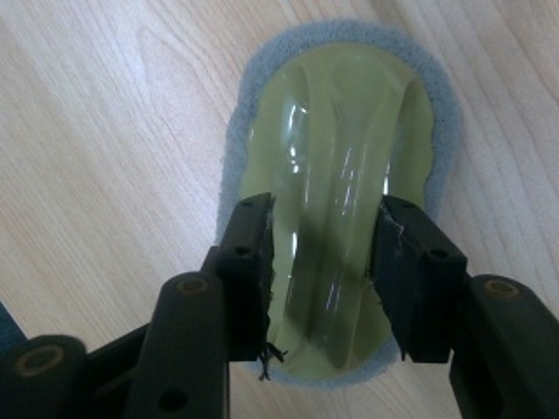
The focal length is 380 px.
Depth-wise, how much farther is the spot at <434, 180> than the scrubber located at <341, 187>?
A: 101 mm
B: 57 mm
B
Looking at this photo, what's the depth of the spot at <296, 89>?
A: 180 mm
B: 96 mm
B
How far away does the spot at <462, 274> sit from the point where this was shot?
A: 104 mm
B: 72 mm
B
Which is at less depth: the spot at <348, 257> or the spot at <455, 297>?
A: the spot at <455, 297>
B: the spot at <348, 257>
A
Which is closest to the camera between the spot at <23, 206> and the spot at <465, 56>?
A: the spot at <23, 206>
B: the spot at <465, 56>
B
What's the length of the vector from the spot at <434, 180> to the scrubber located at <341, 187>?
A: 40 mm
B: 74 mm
B
